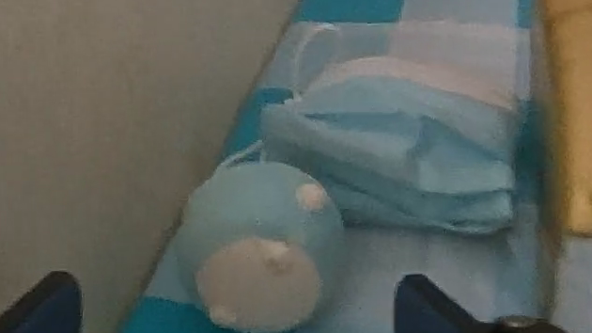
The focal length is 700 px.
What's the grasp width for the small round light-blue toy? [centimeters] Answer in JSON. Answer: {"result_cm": 4}
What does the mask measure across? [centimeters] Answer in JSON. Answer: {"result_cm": 5}
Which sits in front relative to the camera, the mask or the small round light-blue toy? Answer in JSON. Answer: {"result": "small round light-blue toy"}
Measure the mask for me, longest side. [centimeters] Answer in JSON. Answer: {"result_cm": 8}
